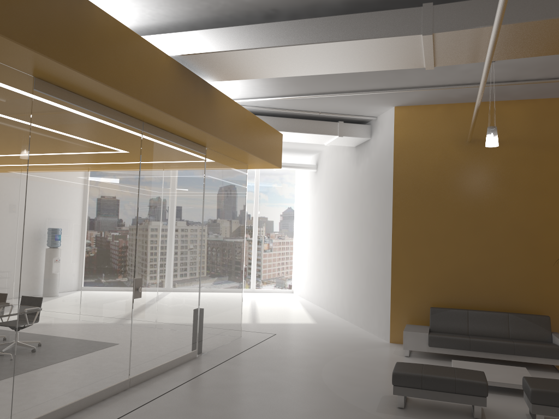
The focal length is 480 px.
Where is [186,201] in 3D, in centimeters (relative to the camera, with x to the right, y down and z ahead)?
(-137, -13, 715)

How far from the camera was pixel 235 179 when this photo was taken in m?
8.79

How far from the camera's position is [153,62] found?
540cm

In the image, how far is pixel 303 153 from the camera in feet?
48.4

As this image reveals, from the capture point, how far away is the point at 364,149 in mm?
10816

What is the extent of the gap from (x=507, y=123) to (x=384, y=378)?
5099 mm

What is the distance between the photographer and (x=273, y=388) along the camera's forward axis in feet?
19.9

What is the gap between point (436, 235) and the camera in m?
8.94

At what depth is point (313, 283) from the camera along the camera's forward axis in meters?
14.4

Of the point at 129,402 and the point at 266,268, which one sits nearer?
the point at 129,402

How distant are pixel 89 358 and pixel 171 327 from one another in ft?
5.42

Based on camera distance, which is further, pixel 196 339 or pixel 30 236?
pixel 196 339

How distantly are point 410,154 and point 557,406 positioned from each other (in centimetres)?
524

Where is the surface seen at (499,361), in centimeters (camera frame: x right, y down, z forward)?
(360, 248, 790)

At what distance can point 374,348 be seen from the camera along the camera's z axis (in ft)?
28.1

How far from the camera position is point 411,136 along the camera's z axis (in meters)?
9.20

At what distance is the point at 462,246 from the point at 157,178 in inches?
219

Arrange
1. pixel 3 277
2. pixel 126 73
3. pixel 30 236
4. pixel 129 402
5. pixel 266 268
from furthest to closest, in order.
pixel 266 268 → pixel 129 402 → pixel 126 73 → pixel 30 236 → pixel 3 277

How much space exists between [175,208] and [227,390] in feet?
8.38

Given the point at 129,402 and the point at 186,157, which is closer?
the point at 129,402

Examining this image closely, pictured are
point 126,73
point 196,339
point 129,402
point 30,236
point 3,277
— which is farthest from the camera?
point 196,339

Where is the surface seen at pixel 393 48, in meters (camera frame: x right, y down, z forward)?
(1.26, -1.78, 5.34)

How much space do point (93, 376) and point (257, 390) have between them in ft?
6.34
